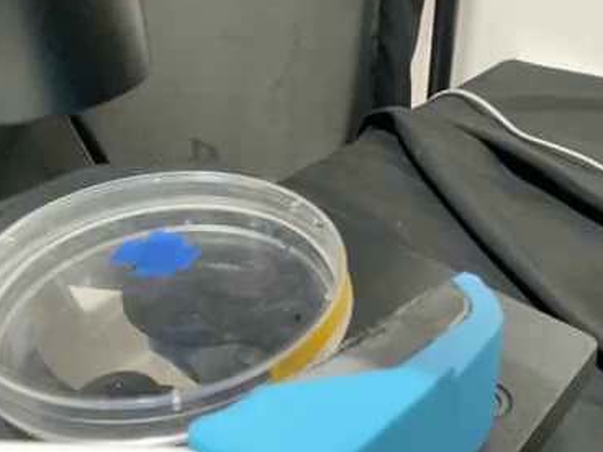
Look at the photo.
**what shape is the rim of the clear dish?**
round, like a circle

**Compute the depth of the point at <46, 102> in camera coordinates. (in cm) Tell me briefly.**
13.7cm from the camera.

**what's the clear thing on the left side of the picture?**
it's a clear round petri dish.

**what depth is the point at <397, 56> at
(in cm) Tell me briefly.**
That's 99.6cm.

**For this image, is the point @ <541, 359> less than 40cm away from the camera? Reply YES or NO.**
YES

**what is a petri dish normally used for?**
it's normally used for growing or holding samples in a lab.

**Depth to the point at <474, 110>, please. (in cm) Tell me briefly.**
About 70.6cm.

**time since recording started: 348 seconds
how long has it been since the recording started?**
348 seconds

